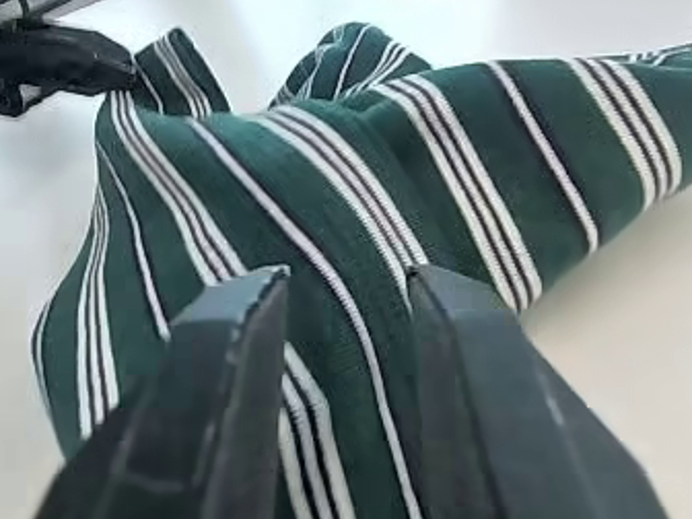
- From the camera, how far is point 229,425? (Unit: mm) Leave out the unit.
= 64
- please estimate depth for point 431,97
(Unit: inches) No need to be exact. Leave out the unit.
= 7
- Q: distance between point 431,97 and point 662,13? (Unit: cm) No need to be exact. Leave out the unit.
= 20
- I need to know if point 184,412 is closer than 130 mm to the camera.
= Yes.
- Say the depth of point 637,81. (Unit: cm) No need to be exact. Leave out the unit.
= 18
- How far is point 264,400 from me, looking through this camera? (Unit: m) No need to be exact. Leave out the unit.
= 0.08
